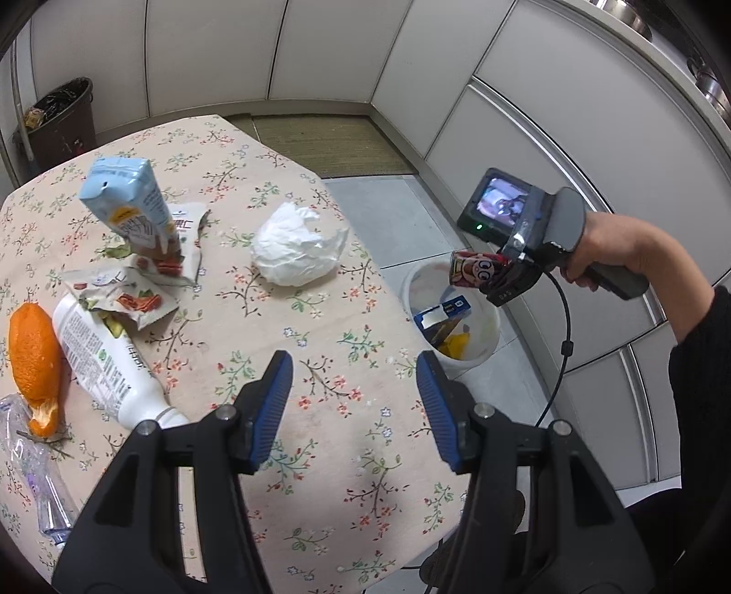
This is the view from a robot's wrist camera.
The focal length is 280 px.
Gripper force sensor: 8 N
(1) Which of the crumpled white tissue near <297, 251> or the blue carton near <128, 206> is the shorter distance from the camera? Reply in plain English.
Solution: Going with the blue carton.
(2) So which is further, the table near <283, 329> or the surface at <546, 334>? Reply in plain English.
Solution: The surface at <546, 334> is deeper.
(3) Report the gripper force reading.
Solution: 8 N
(4) closer one? the surface at <458, 127> / the can near <475, 274>
Reply in plain English.
Solution: The can near <475, 274> sits closer.
(5) What distance is there between the crumpled white tissue near <297, 251> and the table near <283, 329>? No need to be exact. Reply in plain English.
Solution: Best guess: 7 cm.
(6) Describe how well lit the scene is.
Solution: The scene is evenly and fairly brightly lit, with the objects on the table easy to see.
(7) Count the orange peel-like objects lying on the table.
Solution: There is one orange peel-like object on the table.
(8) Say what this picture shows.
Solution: A gripper's jaws reach over a flower-patterned table scattered with rubbish, while a person's hand holds another gripper device over a white bin on the floor.
